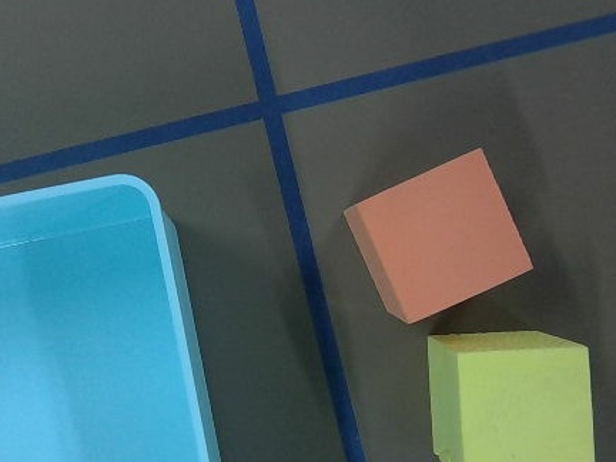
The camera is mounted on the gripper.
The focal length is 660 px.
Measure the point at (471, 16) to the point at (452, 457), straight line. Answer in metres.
0.234 metres
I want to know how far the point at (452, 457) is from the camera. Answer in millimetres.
328 millimetres
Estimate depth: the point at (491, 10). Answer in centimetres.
37.5 centimetres
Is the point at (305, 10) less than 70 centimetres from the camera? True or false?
true
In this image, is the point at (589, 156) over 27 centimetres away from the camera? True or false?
true
